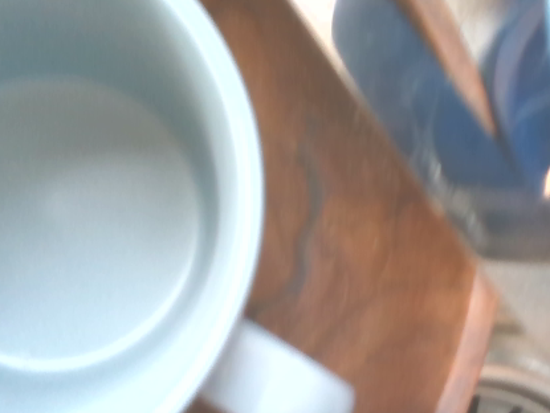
- camera-to-brown bowl @ (338, 260) distance: 0.198 m
- camera-to-spot at (396, 318) distance: 0.185 m
- camera-to-white mug @ (61, 205) distance: 0.204 m
- camera-to-spot at (113, 307) distance: 0.201 m
- camera-to-spot at (322, 175) distance: 0.200 m
- camera-to-spot at (68, 285) distance: 0.202 m
- depth at the spot at (277, 5): 0.195 m
- distance camera to the spot at (281, 246): 0.206 m
